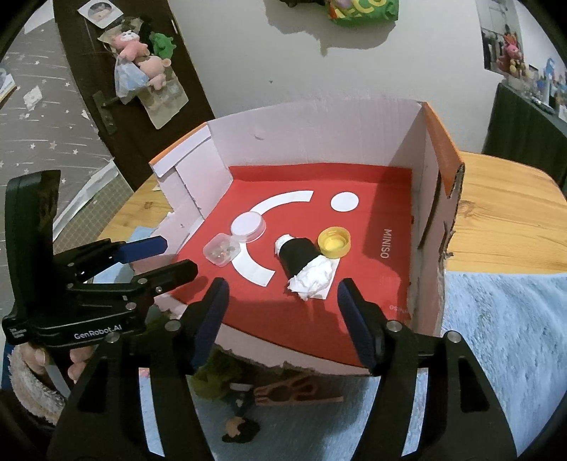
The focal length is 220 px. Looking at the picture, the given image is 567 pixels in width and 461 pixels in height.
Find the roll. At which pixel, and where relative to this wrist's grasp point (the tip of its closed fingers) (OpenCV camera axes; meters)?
(304, 264), offset (0.017, -0.005, 0.046)

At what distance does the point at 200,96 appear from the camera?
128.1 cm

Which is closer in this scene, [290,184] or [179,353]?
[179,353]

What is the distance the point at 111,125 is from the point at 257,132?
1.06 meters

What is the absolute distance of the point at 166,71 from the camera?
940mm

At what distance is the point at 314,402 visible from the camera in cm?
10.9

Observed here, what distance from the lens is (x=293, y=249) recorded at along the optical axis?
19.1 centimetres

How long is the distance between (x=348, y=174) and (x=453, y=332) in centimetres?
22.1

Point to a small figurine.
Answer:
[241,426]

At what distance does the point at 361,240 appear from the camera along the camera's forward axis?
0.20m

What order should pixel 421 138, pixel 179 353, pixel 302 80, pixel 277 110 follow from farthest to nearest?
pixel 302 80 → pixel 277 110 → pixel 421 138 → pixel 179 353

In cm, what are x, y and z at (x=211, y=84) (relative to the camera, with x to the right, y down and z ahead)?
(-49.4, -99.3, 123.7)

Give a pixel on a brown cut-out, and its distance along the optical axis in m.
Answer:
[293, 392], 0.118 m

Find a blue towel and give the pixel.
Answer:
[503,336]

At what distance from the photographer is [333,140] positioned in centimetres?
23.1

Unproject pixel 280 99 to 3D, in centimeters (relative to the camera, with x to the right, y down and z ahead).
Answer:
(-0.7, -77.6, 117.5)

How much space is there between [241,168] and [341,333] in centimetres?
26.1

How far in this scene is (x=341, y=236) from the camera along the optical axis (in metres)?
0.20

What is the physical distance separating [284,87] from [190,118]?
25.94 inches

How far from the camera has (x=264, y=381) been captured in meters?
0.13

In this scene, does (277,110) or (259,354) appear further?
(277,110)
